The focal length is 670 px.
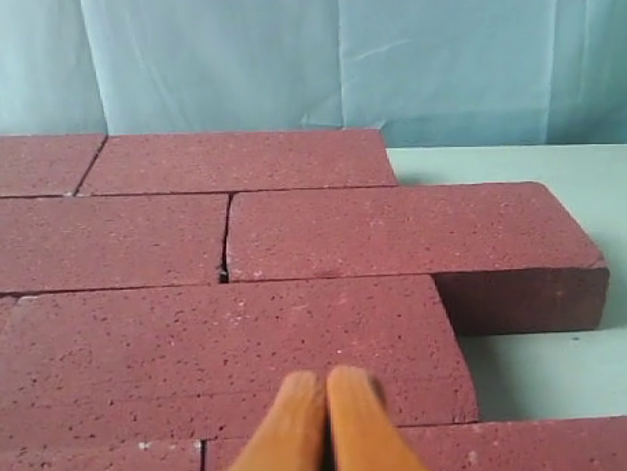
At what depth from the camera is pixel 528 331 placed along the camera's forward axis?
42.8 cm

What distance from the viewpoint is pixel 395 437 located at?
0.304 feet

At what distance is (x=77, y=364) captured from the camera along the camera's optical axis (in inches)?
13.32

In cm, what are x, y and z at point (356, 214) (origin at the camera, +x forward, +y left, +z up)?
(46.6, -2.9, 1.4)

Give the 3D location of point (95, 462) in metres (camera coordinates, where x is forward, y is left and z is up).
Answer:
(0.283, 0.090, -0.093)

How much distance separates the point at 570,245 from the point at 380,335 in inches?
6.13

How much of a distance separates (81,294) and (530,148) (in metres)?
0.48

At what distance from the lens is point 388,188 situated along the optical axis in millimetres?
501

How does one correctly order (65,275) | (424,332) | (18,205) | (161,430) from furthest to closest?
(18,205) → (65,275) → (424,332) → (161,430)

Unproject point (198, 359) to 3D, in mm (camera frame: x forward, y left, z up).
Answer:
(339, 57, -62)

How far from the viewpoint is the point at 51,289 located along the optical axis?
1.294 feet

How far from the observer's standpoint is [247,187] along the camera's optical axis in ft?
1.66

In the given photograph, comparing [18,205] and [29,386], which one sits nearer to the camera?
[29,386]

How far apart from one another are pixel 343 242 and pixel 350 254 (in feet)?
0.05

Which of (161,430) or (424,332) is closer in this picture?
(161,430)

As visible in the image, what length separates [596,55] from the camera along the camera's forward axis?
2.172 ft

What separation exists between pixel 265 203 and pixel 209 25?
24.7 centimetres

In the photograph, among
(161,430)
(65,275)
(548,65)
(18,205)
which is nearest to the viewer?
(161,430)

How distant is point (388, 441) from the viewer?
0.298 feet

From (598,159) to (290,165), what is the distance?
0.32 metres

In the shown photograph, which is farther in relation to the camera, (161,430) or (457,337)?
(457,337)

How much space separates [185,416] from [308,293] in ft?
0.35

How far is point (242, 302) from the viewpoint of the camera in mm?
378
